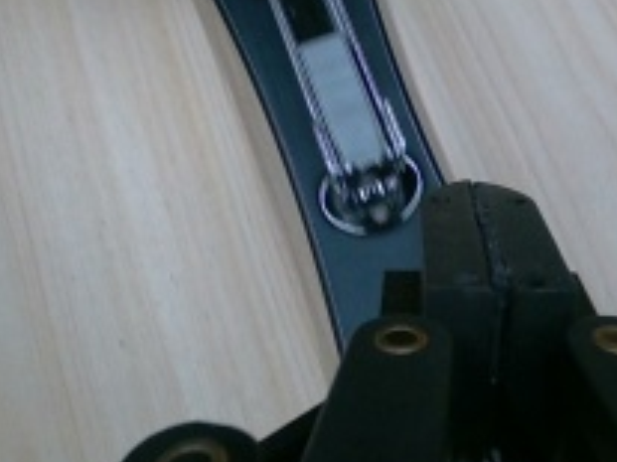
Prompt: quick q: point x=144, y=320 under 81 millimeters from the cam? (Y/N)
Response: N.

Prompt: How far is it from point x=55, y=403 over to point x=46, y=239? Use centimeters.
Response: 4.5 centimeters.

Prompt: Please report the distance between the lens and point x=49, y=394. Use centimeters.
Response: 18.8 centimeters.

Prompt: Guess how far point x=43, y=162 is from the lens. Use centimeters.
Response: 20.4 centimeters.

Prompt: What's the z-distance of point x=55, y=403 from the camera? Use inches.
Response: 7.4 inches.

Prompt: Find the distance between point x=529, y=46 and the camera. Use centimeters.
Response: 19.2 centimeters.

